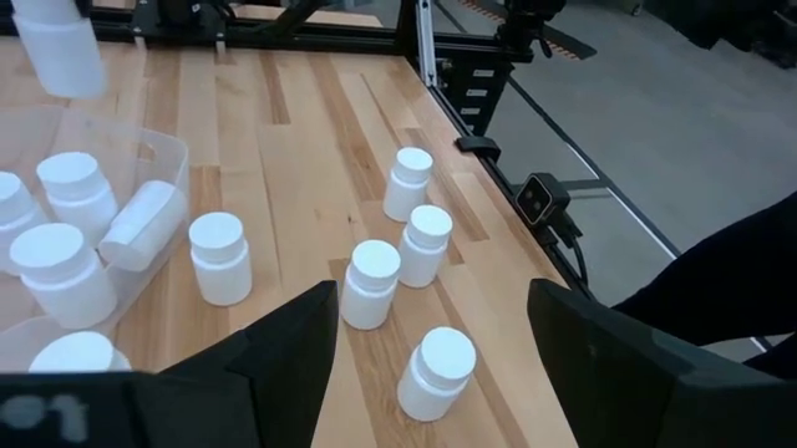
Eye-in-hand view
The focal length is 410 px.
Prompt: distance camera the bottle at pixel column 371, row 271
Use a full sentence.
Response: The camera is separated from the bottle at pixel column 371, row 271 by 0.286 metres.

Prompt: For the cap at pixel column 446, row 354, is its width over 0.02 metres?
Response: yes

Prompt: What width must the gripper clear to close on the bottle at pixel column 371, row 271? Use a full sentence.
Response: The bottle at pixel column 371, row 271 has a width of 0.038 metres.

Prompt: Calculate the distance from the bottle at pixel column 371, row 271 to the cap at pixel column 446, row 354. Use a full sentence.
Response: The cap at pixel column 446, row 354 lies at a distance from the bottle at pixel column 371, row 271 of about 0.076 metres.

